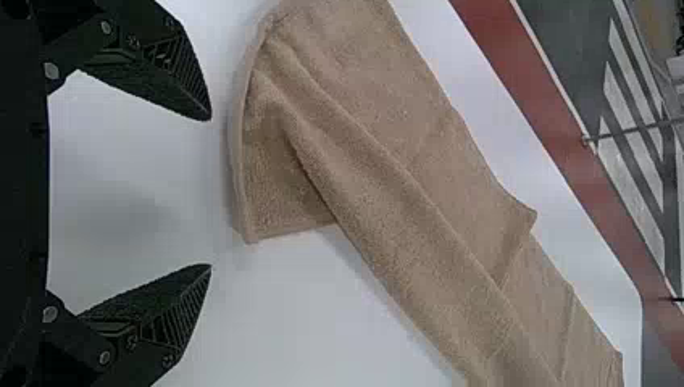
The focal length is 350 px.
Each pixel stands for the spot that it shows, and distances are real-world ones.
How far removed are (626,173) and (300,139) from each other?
4.772 m

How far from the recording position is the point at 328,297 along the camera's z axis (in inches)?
10.79

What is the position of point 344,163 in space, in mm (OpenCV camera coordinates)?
(2, -24, 302)

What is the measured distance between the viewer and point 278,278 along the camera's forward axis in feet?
0.824

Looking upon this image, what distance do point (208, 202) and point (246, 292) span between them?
6.5 centimetres

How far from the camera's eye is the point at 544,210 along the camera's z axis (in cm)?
53.4

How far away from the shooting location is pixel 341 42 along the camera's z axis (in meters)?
0.323

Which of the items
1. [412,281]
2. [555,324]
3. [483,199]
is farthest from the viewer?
[555,324]

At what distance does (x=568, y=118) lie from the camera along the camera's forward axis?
2.963 m

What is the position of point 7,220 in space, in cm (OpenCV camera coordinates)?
(-8.6, 0.7, 8.9)

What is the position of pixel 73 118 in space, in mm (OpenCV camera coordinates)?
(-149, -41, 191)

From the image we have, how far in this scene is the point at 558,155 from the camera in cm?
270.3

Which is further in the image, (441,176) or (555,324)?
(555,324)

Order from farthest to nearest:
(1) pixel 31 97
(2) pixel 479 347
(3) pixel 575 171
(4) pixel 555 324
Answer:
(3) pixel 575 171 > (4) pixel 555 324 > (2) pixel 479 347 > (1) pixel 31 97

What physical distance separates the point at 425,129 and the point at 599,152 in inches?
150.99

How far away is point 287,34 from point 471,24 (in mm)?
2255

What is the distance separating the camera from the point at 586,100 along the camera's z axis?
3.325 m

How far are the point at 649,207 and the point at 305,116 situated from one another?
17.945ft

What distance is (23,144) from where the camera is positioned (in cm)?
9.2

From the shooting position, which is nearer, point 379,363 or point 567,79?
point 379,363

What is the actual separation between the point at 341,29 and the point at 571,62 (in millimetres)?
3765

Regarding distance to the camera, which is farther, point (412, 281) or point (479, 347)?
point (479, 347)

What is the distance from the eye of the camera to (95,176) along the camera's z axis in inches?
7.62
